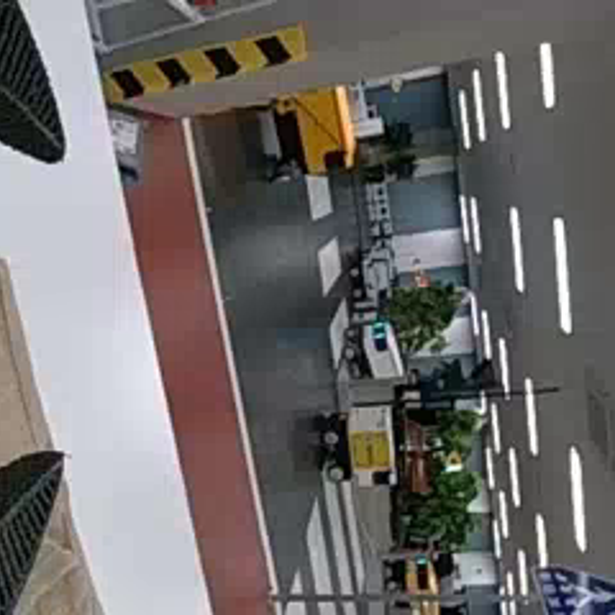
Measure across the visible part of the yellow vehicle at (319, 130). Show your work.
True span ≈ 60.8 cm
Opposite edges: (277, 134), (351, 128)
Span in pixels = sqrt((351 - 277)^2 + (134 - 128)^2) = 74 px
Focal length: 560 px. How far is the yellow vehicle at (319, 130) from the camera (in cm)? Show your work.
Depth = focal length * true span / span in pixels = 560 * 60.8 / 74 = 460.1 cm
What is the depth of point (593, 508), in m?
6.038
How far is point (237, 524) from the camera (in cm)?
315.4
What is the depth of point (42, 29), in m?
0.429
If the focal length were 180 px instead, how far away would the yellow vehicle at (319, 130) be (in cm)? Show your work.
Depth = focal length * true span / span in pixels = 180 * 60.8 / 74 = 147.9 cm
